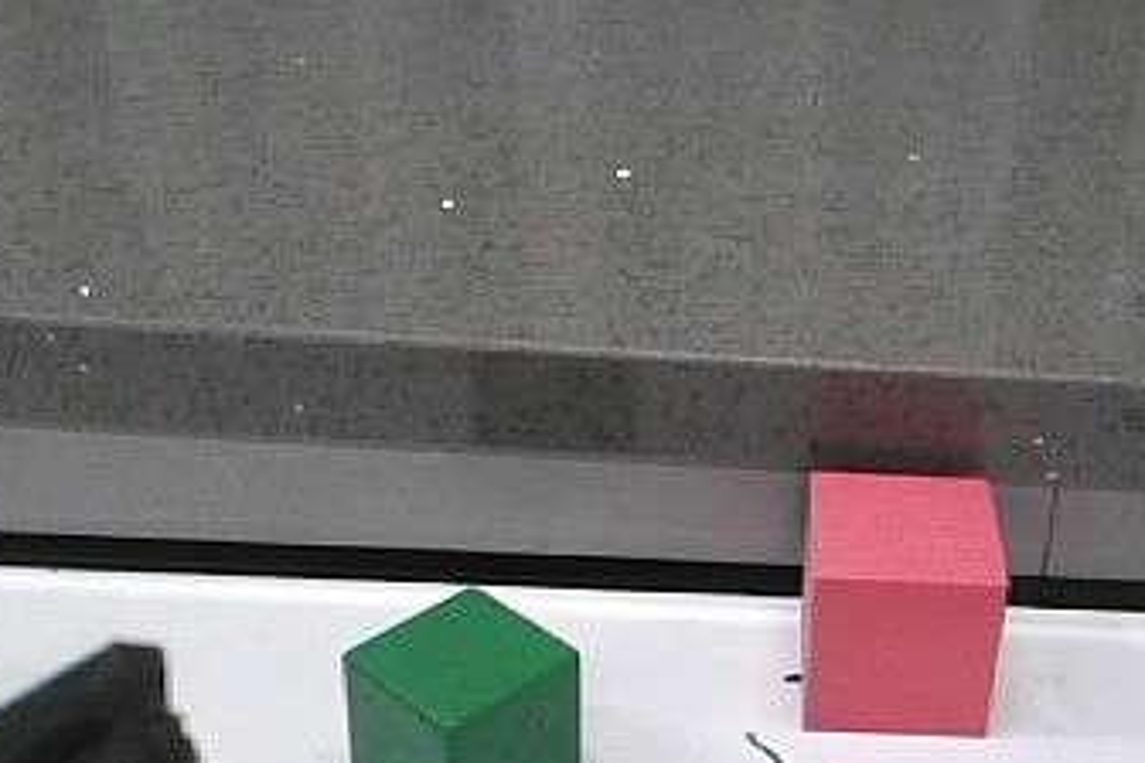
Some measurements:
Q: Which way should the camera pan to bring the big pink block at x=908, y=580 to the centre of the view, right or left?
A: right
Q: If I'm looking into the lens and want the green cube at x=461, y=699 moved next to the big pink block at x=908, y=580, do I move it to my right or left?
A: left
